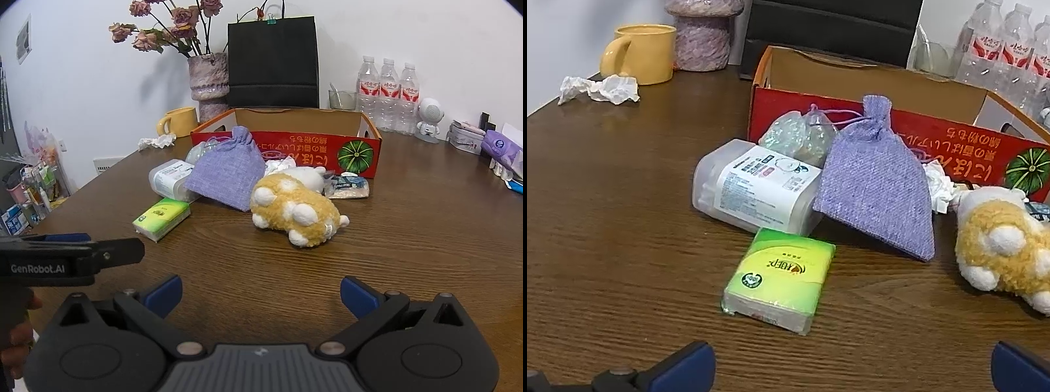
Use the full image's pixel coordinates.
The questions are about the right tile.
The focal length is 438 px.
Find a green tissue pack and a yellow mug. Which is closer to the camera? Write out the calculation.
Green tissue pack: pixel (778, 279), depth ≈ 23.5 cm
Yellow mug: pixel (641, 54), depth ≈ 50.8 cm
Comparison: 23.5 < 50.8
Closer: green tissue pack
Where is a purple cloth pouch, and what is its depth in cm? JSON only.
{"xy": [877, 185], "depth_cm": 30.5}
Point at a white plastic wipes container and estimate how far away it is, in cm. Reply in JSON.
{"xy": [755, 189], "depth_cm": 27.6}
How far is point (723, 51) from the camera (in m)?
0.641
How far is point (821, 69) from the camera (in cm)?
56.2
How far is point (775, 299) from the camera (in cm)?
22.4
